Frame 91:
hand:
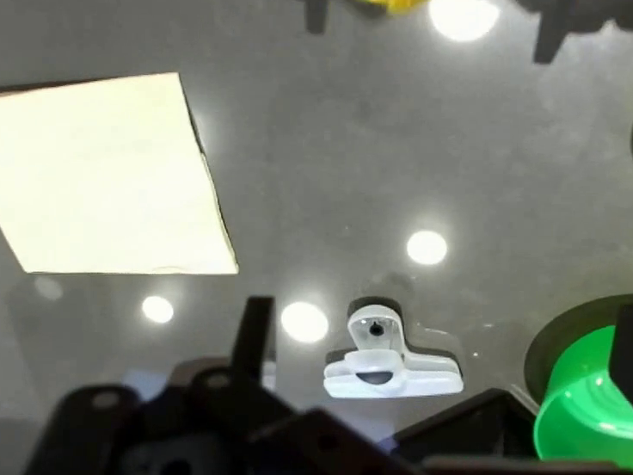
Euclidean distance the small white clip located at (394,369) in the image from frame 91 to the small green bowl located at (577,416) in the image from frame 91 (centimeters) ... 12
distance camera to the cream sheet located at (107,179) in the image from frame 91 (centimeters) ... 38
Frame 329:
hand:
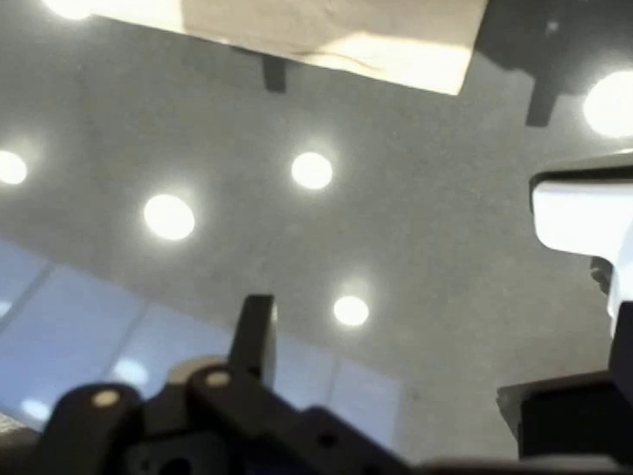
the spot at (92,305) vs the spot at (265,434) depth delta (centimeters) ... 29
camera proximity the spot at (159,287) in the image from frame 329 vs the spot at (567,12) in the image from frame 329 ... spot at (567,12) in the image from frame 329
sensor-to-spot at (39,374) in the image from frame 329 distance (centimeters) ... 44
